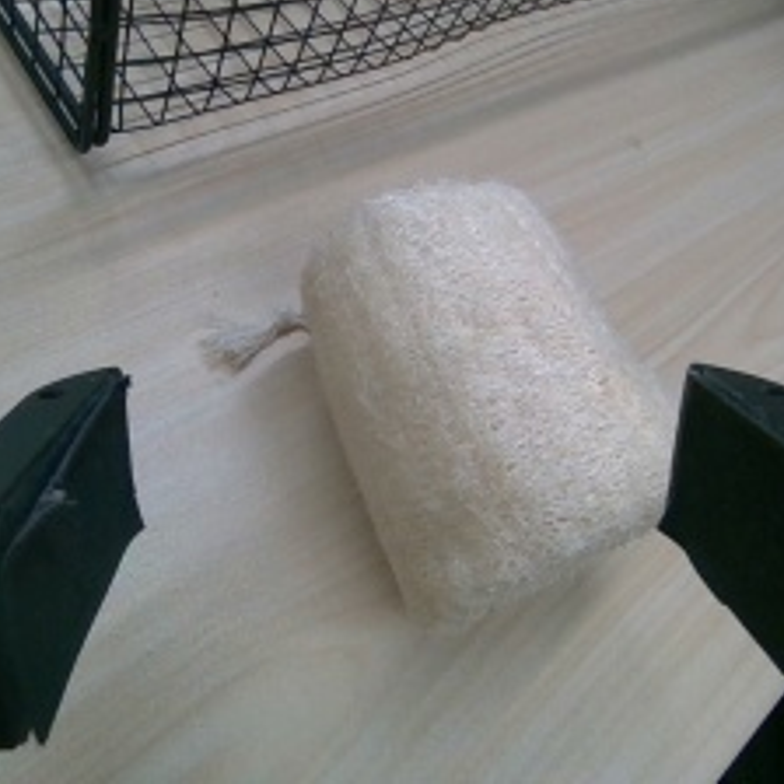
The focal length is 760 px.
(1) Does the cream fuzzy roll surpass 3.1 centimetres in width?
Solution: Yep
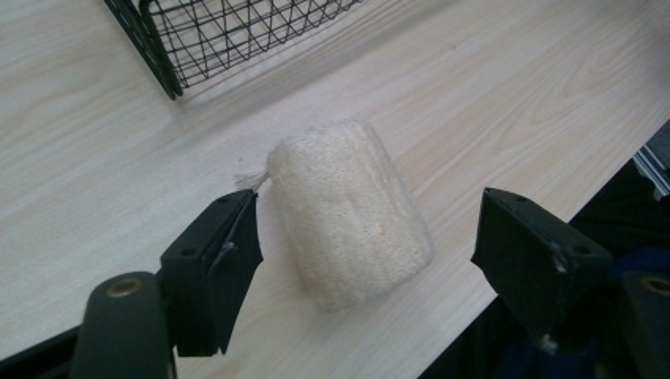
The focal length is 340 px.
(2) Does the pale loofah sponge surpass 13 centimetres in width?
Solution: Nope
